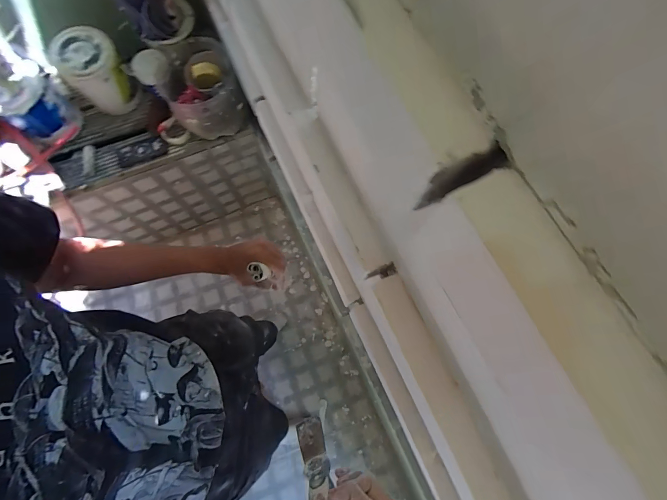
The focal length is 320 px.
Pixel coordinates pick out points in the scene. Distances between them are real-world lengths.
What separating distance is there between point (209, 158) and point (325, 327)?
2.895 feet

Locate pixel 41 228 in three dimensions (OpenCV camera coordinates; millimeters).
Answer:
(-318, -23, 344)

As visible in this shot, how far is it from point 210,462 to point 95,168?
1.036 m

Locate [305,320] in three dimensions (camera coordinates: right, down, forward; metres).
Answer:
(-0.135, 0.333, 1.493)

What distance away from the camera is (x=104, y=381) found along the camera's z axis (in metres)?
0.303

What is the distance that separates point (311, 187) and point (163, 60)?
69.9cm

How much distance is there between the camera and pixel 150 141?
107.7 centimetres

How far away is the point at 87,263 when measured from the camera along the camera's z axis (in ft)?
1.474

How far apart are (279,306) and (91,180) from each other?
0.871 meters

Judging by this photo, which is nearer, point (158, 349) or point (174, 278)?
point (158, 349)

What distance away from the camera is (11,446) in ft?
0.644

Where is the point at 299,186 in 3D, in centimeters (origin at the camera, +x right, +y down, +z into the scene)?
(-8.5, -16.1, 79.6)

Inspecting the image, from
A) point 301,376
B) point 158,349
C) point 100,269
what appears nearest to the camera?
point 158,349

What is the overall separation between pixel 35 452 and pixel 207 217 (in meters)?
1.393

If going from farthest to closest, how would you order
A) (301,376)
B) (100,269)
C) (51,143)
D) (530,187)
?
(301,376) → (51,143) → (100,269) → (530,187)

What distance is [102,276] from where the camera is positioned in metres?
0.469

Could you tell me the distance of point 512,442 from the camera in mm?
363

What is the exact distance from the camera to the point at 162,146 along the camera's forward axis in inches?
42.37

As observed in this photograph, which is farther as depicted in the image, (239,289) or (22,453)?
(239,289)

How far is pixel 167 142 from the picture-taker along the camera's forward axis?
3.556 ft

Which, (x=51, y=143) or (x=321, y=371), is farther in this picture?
(x=321, y=371)

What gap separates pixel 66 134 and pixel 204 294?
31.02 inches

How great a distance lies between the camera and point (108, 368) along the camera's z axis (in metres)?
0.312
